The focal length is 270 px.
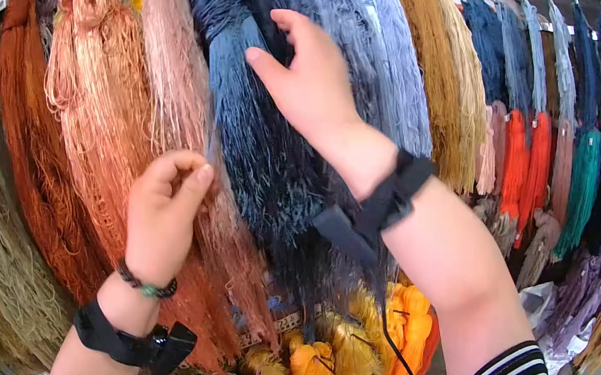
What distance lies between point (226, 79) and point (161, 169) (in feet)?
0.375

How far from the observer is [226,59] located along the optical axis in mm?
240

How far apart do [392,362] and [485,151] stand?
129.9 centimetres

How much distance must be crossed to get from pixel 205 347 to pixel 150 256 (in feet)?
0.893

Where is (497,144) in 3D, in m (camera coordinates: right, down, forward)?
(1.270, -0.294, 1.327)

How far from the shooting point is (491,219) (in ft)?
4.580

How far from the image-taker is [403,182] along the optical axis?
20.0 cm

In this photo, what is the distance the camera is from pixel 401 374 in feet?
2.107

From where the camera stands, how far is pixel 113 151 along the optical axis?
0.228m

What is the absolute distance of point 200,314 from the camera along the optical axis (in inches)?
13.49

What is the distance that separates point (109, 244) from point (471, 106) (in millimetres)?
627

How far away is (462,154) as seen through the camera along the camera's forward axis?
454 millimetres

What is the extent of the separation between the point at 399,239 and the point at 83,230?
36.9 centimetres

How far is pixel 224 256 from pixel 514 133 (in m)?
1.640

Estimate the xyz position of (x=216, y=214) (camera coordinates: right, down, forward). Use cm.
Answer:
(-10.1, 3.2, 30.7)

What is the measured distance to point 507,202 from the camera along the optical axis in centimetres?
130.0

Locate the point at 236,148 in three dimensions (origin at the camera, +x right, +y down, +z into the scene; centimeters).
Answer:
(-6.7, -4.2, 27.3)

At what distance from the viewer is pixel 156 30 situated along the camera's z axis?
0.776 ft
